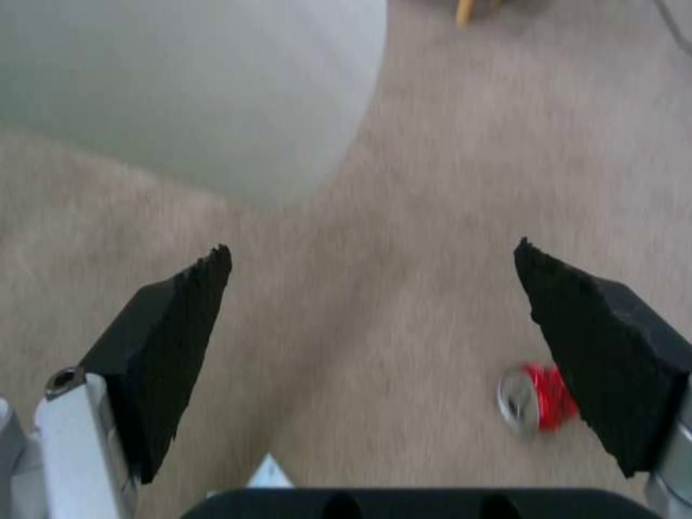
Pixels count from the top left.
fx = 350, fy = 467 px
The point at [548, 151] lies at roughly 652 mm from the camera.
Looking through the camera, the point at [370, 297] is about 482 mm away.
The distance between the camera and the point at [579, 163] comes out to 632 mm.
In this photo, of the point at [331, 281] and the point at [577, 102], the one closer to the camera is the point at [331, 281].
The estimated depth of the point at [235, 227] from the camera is 540 mm.
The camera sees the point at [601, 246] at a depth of 532 mm.
